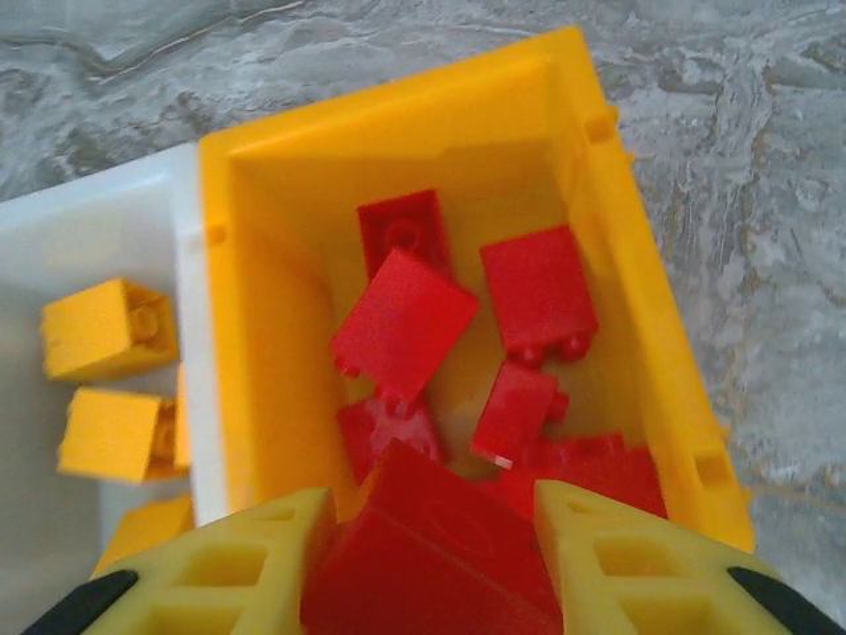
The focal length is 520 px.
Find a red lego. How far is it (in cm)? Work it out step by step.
Location: (533, 270)
Endpoints: (524, 236), (555, 351)
Span in the image = sqrt((555 - 524)^2 + (351 - 236)^2) = 119 px
True span ≈ 4.1 cm
Depth = focal length * true span / span in the image = 520 * 4.1 / 119 = 17.9 cm
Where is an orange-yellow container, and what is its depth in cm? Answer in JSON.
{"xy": [509, 128], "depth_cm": 16.7}
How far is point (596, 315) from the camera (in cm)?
17.1
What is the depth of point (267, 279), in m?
0.17
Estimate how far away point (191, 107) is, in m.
0.27
